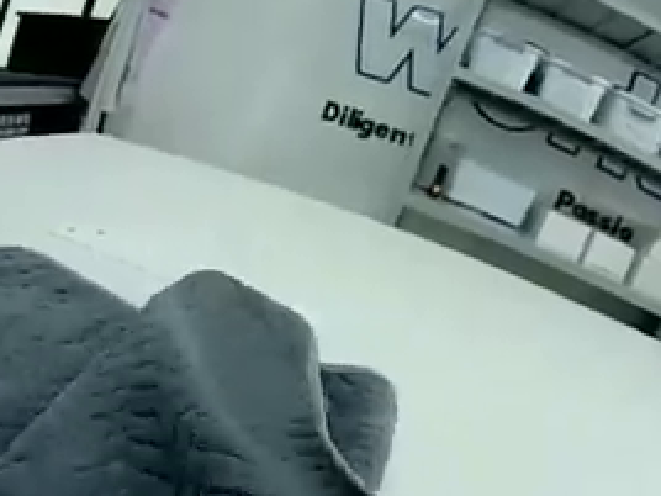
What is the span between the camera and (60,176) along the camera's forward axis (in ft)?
2.354

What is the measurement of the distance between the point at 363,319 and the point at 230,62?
2.507 metres

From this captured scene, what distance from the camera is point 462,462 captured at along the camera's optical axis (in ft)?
1.063

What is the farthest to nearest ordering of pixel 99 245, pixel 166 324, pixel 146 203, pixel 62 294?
pixel 146 203, pixel 99 245, pixel 62 294, pixel 166 324

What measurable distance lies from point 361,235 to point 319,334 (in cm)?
44.1

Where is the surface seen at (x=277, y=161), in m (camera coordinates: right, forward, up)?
(-0.291, 2.829, 0.476)

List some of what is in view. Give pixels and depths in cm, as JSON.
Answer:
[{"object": "grey towel", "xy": [45, 445], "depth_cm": 20.0}, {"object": "table", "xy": [612, 457], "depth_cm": 39.0}]

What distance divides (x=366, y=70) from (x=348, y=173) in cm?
56.7

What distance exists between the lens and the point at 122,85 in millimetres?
2534

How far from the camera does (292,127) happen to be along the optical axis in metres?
2.777

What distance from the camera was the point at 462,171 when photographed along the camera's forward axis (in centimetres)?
232.3

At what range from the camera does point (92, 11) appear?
3.434 meters

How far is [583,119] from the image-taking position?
6.494ft

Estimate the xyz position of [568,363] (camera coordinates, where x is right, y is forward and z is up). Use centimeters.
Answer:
(29.8, 59.4, -13.8)

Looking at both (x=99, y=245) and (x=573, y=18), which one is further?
(x=573, y=18)

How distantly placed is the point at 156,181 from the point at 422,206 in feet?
4.924

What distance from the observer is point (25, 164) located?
745 millimetres
